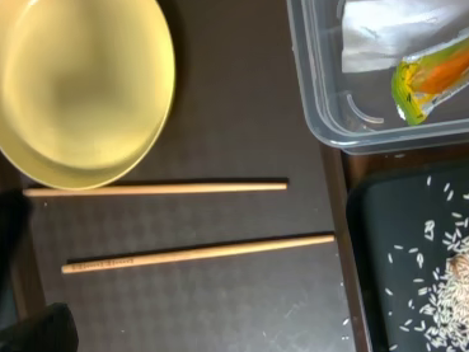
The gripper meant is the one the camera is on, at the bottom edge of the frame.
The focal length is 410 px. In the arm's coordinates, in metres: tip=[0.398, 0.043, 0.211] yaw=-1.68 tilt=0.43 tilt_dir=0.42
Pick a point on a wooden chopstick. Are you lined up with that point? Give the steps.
Wooden chopstick: pixel (230, 249)
Going straight down, the gripper lands at: (340, 224)
Gap right in the image ≈ -0.085 m
Gap up in the image ≈ -0.023 m
Image right, in the arm's axes = (cos(yaw), sin(yaw)) = (cos(-1.68), sin(-1.68)) = (-0.109, -0.994)
Image up, in the arm's axes = (-sin(yaw), cos(yaw)) = (0.994, -0.109)
Move = gap right * image right + gap up * image up = -0.085 * (-0.109, -0.994) + (-0.023) * (0.994, -0.109) = (-0.014, 0.087) m
New position = tip + move = (0.398, 0.043) + (-0.014, 0.087) = (0.384, 0.130) m
Distance to move = sqrt((-0.014)^2 + 0.087^2) = 0.088 m
Lined up (within 0.02 m)? 0.088 >= 0.02, so no
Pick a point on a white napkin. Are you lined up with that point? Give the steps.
White napkin: pixel (413, 3)
Going straight down, the gripper lands at: (340, 224)
Gap right in the image ≈ 0.045 m
Gap up in the image ≈ 0.145 m
Image right, in the arm's axes = (cos(yaw), sin(yaw)) = (cos(-1.68), sin(-1.68)) = (-0.109, -0.994)
Image up, in the arm's axes = (-sin(yaw), cos(yaw)) = (0.994, -0.109)
Move = gap right * image right + gap up * image up = 0.045 * (-0.109, -0.994) + 0.145 * (0.994, -0.109) = (0.139, -0.061) m
New position = tip + move = (0.398, 0.043) + (0.139, -0.061) = (0.537, -0.018) m
Distance to move = sqrt(0.139^2 + (-0.061)^2) = 0.152 m
Lined up (within 0.02 m)? 0.152 >= 0.02, so no
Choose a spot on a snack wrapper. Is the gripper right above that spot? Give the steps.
Snack wrapper: pixel (436, 71)
Going straight down, the gripper lands at: (340, 224)
Gap right in the image ≈ 0.060 m
Gap up in the image ≈ 0.101 m
Image right, in the arm's axes = (cos(yaw), sin(yaw)) = (cos(-1.68), sin(-1.68)) = (-0.109, -0.994)
Image up, in the arm's axes = (-sin(yaw), cos(yaw)) = (0.994, -0.109)
Move = gap right * image right + gap up * image up = 0.060 * (-0.109, -0.994) + 0.101 * (0.994, -0.109) = (0.094, -0.071) m
New position = tip + move = (0.398, 0.043) + (0.094, -0.071) = (0.492, -0.028) m
Distance to move = sqrt(0.094^2 + (-0.071)^2) = 0.118 m
Lined up (within 0.02 m)? 0.118 >= 0.02, so no
